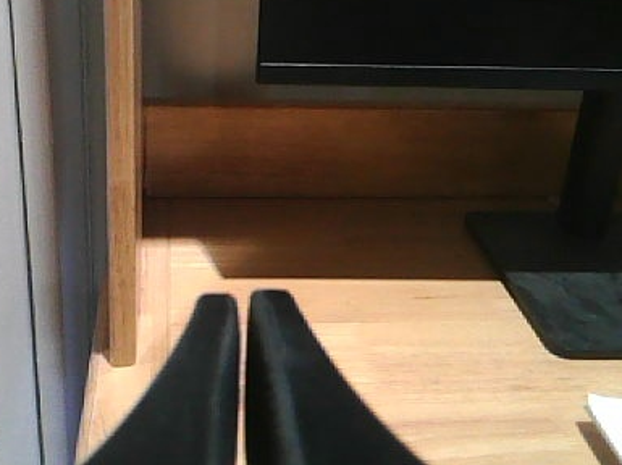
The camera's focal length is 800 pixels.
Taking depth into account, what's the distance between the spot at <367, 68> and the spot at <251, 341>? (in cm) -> 37 cm
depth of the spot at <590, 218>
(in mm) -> 632 mm
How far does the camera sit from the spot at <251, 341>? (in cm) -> 10 cm
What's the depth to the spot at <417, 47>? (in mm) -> 454 mm
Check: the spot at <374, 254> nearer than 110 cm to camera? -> Yes
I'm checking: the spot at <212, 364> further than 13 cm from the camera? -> No
